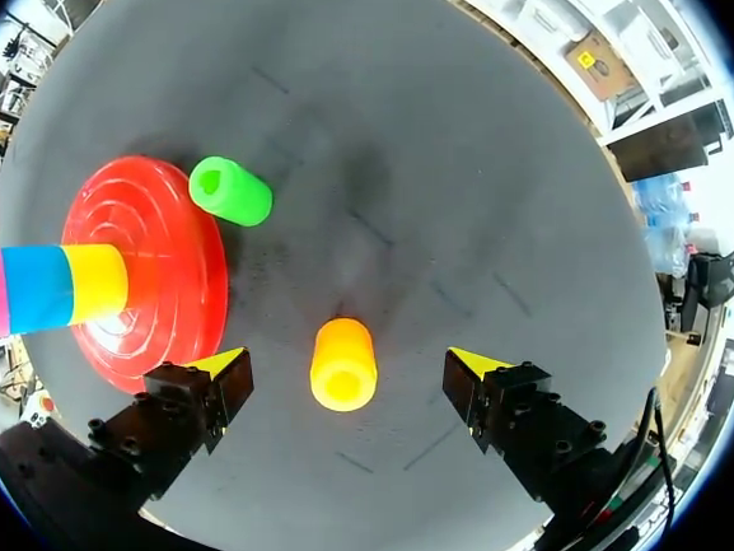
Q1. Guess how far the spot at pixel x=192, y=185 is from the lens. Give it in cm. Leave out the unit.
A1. 9.1

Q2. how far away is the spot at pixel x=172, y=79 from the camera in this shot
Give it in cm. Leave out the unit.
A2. 12.6

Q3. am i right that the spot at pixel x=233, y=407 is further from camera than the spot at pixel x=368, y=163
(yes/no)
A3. No

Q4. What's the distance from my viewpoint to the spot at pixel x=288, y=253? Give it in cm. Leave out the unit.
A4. 14.7

